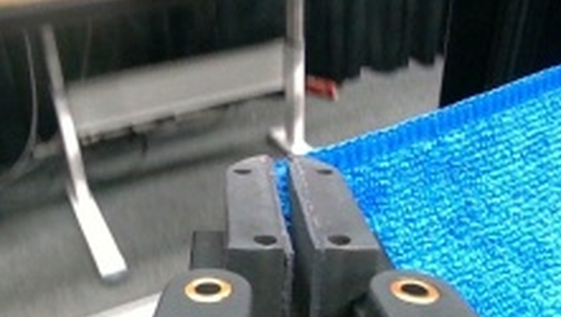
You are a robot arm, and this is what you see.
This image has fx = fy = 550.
1. The surface at x=351, y=115 is how far from the camera? Round it.
Around 2.2 meters.
2. Camera distance of the surface at x=19, y=308? Round it.
The surface at x=19, y=308 sits about 1.3 meters away.
3. Of the surface at x=354, y=219 and the surface at x=242, y=41, which sits deeper in the scene?
That's the surface at x=242, y=41.
4. Next: the surface at x=338, y=79 or the surface at x=31, y=166, which is closer to the camera?
The nearer one is the surface at x=31, y=166.
